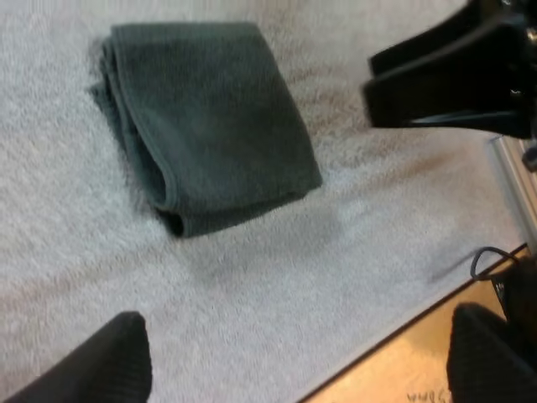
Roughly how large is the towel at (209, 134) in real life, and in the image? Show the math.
Physical size ≈ 15.2 cm
Edges: (158, 23), (248, 218)
Apparent size = √((248 - 158)² + (218 - 23)²) = 215 px
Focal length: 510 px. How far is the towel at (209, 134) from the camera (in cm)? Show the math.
Depth = focal length × physical size / apparent size = 510 × 15.2 / 215 = 36.1 cm
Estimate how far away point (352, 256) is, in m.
0.449
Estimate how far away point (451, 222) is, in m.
0.533
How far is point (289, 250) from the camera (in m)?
0.415
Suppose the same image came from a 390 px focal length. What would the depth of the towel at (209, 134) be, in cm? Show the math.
Depth = focal length × physical size / apparent size = 390 × 15.2 / 215 = 27.6 cm
